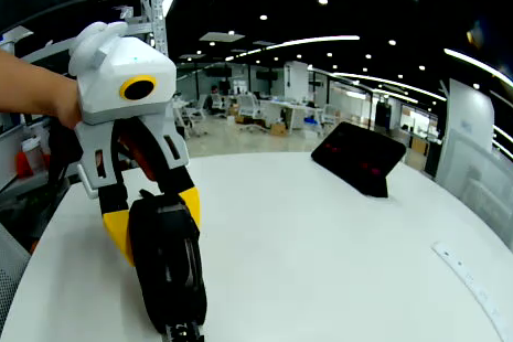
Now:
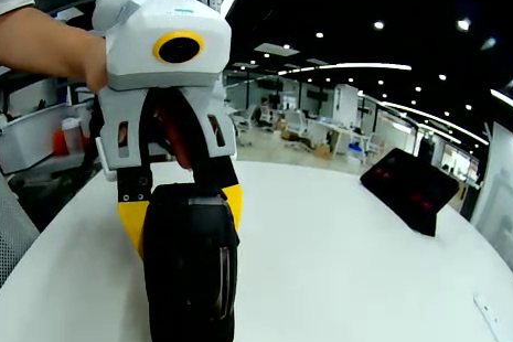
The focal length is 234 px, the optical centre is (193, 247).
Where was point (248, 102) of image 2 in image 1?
[199, 92]
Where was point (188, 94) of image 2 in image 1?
[146, 121]
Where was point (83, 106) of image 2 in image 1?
[39, 125]
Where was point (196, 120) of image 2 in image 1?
[155, 141]
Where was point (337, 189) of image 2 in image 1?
[289, 168]
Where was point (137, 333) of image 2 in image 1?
[136, 316]
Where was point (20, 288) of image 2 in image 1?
[28, 303]
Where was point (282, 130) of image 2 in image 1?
[236, 115]
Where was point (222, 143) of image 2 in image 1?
[177, 157]
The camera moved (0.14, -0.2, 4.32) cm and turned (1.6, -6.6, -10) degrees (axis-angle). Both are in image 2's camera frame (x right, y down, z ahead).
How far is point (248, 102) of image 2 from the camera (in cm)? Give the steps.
Same point in image 1: (199, 92)
Lens distortion: too large to triangulate
Depth ≈ 448.3 cm
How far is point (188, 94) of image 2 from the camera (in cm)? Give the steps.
Same point in image 1: (146, 121)
Lens distortion: too large to triangulate
Depth ≈ 13.7 cm
